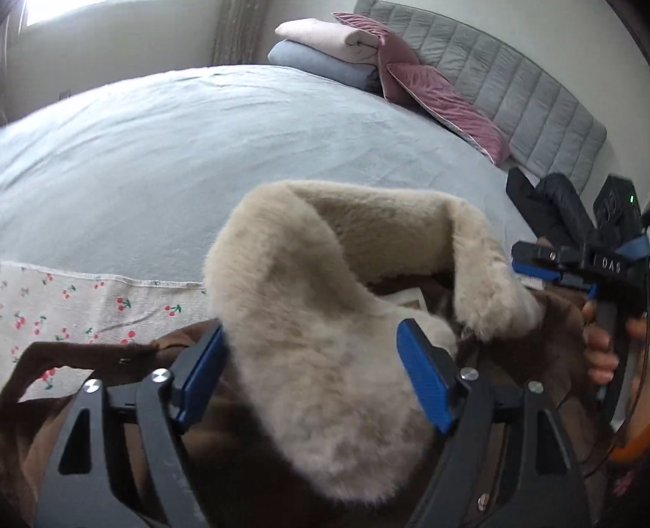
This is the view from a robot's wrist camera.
- The pale blue bedsheet at (x=196, y=158) is how far from the camera?
- approx. 287 mm
- The point at (x=330, y=69) is how far from the camera?
- approx. 935 mm
- The point at (x=333, y=274) is how far from the camera?
- approx. 125 mm
- The point at (x=176, y=112) is how far from the camera?
- approx. 380 mm
- The point at (x=182, y=239) is how far from the camera?
- approx. 196 mm
- The point at (x=315, y=39) is how far from the camera?
- approx. 835 mm
- What's the depth of the point at (x=310, y=238) in this frame?
- approx. 122 mm
- Is it more than 60 mm from the camera to the point at (x=291, y=311)? Return a boolean.
- true
